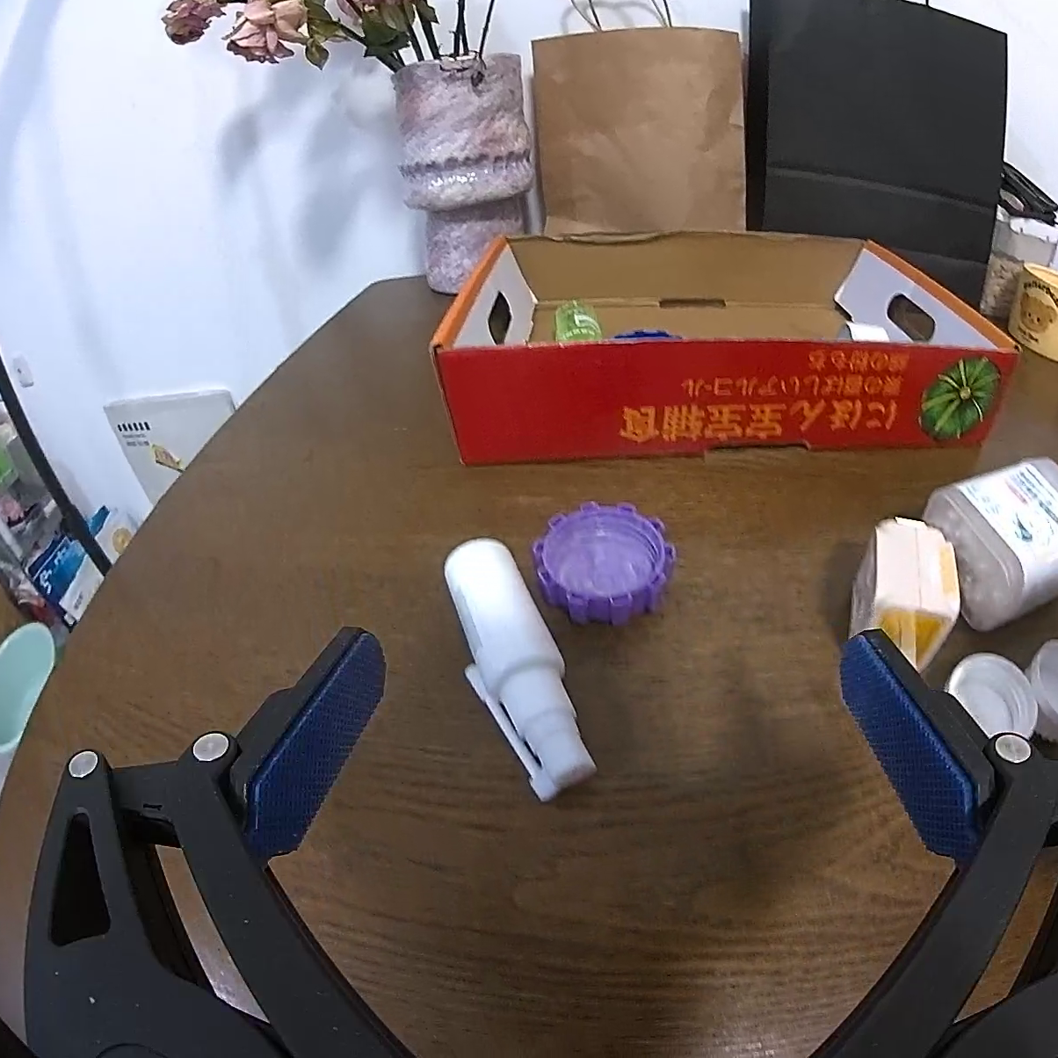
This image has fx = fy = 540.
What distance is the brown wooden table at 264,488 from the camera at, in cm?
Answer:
Approx. 27.5 centimeters
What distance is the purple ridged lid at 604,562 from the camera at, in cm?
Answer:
Approx. 20.6 centimeters
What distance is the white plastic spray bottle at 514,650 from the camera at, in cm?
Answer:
Approx. 16.5 centimeters
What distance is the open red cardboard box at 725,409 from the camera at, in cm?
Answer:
Approx. 26.4 centimeters
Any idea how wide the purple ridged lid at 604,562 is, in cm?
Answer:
Approx. 5.3 centimeters
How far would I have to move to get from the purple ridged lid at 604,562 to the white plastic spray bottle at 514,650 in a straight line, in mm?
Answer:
Approx. 54 millimeters
